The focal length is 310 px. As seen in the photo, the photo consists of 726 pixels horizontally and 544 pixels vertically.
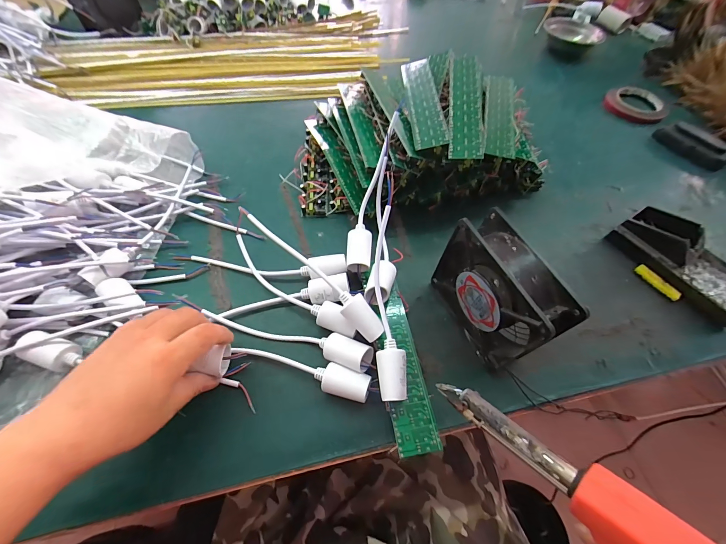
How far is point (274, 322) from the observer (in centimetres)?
34.4

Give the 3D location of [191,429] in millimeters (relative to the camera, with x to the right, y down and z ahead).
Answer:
(-156, 143, 283)

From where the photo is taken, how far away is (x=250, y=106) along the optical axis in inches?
21.35

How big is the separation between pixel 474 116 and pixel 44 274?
0.503m

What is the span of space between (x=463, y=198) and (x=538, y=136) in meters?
0.253

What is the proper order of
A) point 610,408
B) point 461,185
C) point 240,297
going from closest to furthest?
point 240,297 → point 461,185 → point 610,408

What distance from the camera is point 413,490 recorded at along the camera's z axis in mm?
389

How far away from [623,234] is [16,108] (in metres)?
0.791

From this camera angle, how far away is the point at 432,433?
10.95 inches

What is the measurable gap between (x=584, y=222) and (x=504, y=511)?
401 mm

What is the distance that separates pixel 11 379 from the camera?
29.5 cm

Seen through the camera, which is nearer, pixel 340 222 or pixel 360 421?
pixel 360 421

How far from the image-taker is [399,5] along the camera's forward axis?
84.9 cm

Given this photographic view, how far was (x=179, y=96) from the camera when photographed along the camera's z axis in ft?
1.815

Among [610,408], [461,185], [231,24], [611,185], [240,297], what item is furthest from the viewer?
[610,408]

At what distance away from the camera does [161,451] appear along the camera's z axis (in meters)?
0.278

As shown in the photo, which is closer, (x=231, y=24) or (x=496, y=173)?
(x=496, y=173)

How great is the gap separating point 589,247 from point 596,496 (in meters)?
0.339

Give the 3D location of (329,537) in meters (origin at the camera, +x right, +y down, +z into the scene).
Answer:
(-0.039, 0.312, 0.365)

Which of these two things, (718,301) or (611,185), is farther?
(611,185)

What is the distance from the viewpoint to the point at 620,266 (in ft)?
1.318

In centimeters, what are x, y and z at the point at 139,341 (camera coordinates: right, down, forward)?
(-17.0, 5.3, 23.7)

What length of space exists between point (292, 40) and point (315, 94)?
0.562 feet
